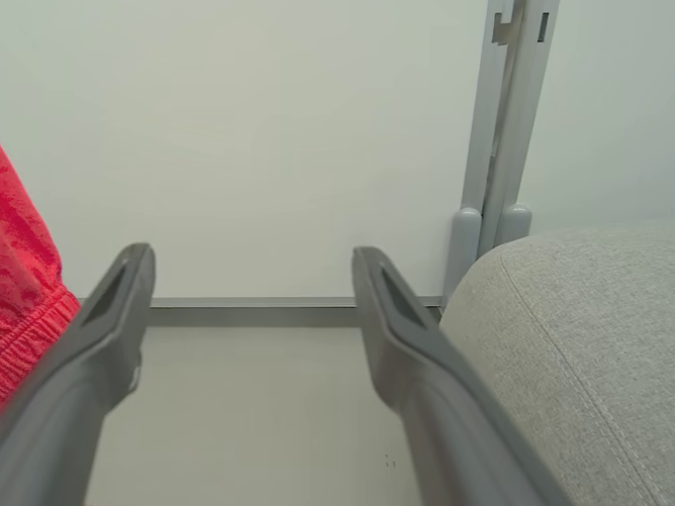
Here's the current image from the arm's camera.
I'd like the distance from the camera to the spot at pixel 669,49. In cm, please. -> Maybe 67.9 cm.
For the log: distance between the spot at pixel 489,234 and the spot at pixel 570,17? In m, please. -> Best guess: 0.303 m.
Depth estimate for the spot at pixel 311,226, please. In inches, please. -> The camera is 30.2 in from the spot at pixel 311,226.
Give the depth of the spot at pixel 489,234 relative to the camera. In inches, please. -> Depth: 31.1 in.
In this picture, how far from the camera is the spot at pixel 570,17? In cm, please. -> It's about 65.1 cm away.
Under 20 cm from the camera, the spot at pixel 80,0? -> No
